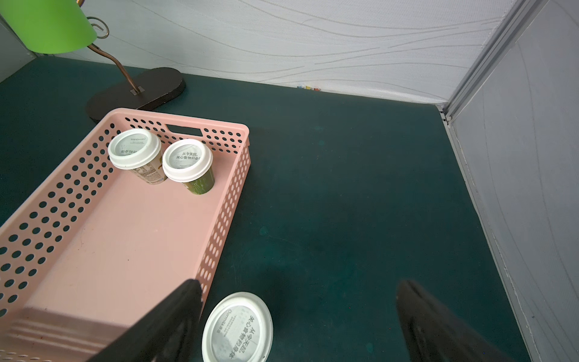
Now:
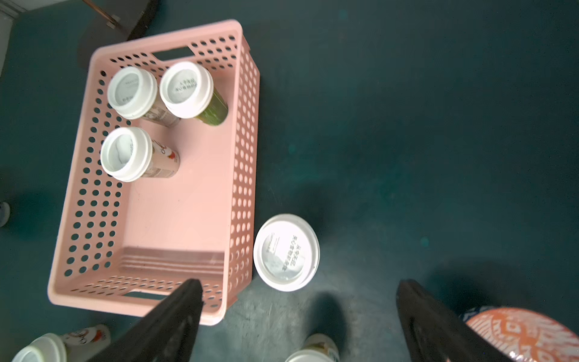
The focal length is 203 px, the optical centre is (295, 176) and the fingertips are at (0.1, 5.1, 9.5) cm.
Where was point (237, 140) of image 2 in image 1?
[220, 212]
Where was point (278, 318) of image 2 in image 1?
out of view
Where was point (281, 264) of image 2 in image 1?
[229, 349]
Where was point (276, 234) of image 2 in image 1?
[233, 312]
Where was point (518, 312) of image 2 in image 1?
out of view
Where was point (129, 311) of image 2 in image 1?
out of view
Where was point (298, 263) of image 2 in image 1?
[248, 350]
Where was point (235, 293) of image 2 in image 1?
out of view
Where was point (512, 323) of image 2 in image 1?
out of view
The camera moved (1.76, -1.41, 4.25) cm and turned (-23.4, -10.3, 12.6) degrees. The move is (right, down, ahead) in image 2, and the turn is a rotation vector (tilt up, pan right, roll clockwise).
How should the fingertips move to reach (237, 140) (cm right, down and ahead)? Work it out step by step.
Same point in image 1: (220, 212)
Lens distortion: small, but non-square pixels can throw off triangulation
Depth by eye ~ 25.3 cm
Right of the camera ~ -7.2 cm
Down from the camera ~ -4.2 cm
Offset = (right, down, depth) - fingertips = (-7.2, -4.2, 25.3) - (0.1, 5.1, 9.5) = (-7.3, -9.3, 15.8) cm
Between the fingers? no
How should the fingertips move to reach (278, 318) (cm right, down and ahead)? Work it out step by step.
Same point in image 1: out of view, so can't triangulate
Depth by eye ~ 27.3 cm
Right of the camera ~ -2.3 cm
Down from the camera ~ 17.8 cm
Offset = (right, down, depth) - fingertips = (-2.3, 17.8, 27.3) - (0.1, 5.1, 9.5) = (-2.4, 12.7, 17.8) cm
Between the fingers? no
